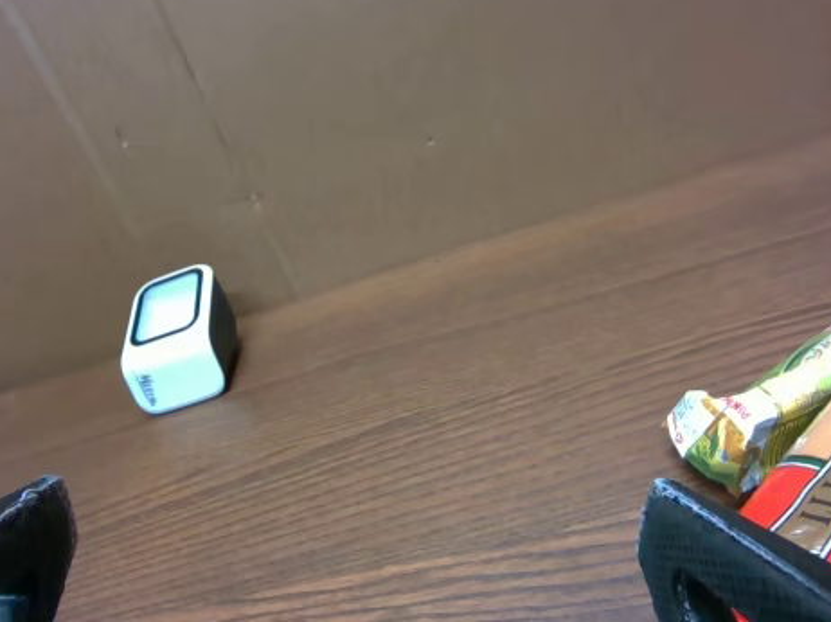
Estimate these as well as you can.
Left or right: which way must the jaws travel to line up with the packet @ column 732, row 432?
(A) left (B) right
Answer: (B) right
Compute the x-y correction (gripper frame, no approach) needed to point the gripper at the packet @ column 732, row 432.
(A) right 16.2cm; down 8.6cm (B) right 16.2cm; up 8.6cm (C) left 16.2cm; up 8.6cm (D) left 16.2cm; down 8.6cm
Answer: (A) right 16.2cm; down 8.6cm
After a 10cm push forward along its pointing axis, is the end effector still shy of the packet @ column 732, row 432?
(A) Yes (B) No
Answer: (A) Yes
